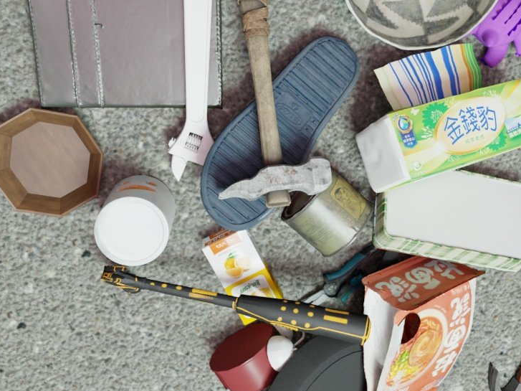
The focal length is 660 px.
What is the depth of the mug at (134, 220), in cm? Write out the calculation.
Endpoints: (134, 175), (134, 266)
Real size ~ 10.6 cm
Size in pixels = 266 - 175 = 91 px
Distance = focal length * real size / size in pixels = 660 * 10.6 / 91 = 76.9 cm
